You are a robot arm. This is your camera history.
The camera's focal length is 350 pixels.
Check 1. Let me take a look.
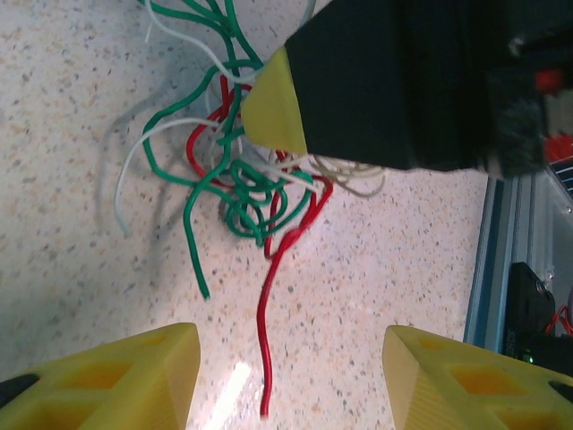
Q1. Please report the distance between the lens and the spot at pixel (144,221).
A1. 153 mm.

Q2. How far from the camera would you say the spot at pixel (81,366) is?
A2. 68 mm.

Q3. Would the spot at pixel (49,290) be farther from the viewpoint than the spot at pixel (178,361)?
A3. Yes.

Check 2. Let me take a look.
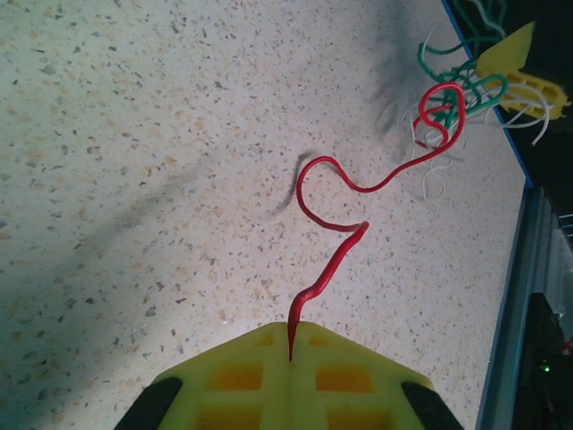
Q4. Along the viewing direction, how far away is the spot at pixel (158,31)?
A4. 157 mm.

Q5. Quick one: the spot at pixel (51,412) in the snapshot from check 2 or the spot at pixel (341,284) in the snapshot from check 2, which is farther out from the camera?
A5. The spot at pixel (341,284) in the snapshot from check 2.

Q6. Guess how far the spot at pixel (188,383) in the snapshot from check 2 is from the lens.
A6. 63 mm.

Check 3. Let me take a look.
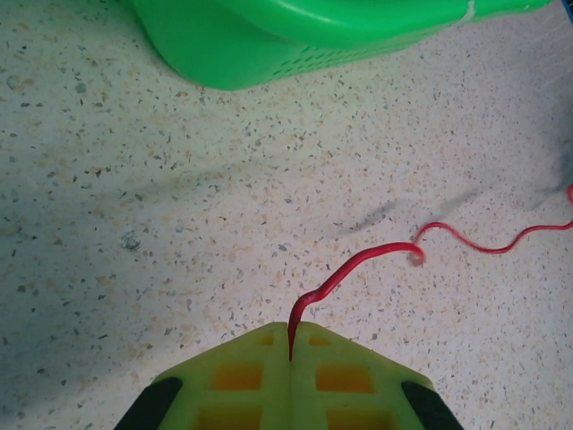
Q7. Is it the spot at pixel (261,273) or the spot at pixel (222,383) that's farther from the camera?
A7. The spot at pixel (261,273).

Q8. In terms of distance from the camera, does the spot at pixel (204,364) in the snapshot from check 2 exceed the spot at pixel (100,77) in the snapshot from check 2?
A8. No.

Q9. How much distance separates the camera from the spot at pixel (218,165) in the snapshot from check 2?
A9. 161 mm.

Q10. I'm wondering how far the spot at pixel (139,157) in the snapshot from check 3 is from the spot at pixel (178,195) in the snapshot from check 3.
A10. 24 mm.

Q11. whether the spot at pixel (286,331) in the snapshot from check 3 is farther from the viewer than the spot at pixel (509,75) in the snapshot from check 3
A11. No.

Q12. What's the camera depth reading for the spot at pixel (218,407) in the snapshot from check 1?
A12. 150 mm.

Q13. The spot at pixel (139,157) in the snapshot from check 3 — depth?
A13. 156 mm.

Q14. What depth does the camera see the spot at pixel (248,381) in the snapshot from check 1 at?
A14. 160 mm.

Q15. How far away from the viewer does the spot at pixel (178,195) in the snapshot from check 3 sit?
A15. 161 mm.

